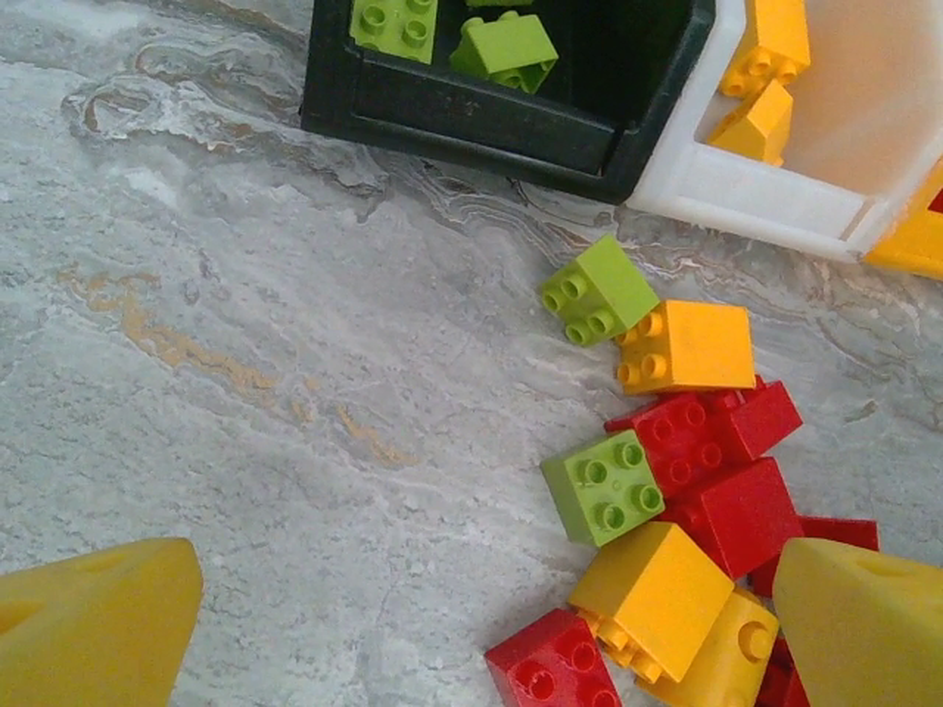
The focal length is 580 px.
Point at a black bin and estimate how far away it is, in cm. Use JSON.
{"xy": [581, 139], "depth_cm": 20.1}
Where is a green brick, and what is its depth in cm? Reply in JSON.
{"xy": [604, 489], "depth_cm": 20.0}
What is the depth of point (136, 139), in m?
0.19
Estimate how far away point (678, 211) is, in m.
0.22
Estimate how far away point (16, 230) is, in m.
0.17
